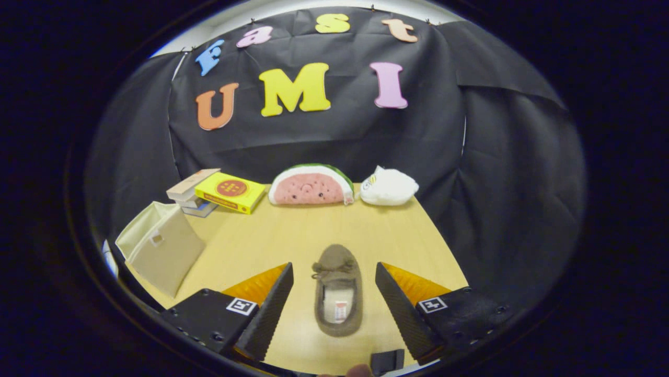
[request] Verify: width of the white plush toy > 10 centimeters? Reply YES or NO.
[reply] YES.
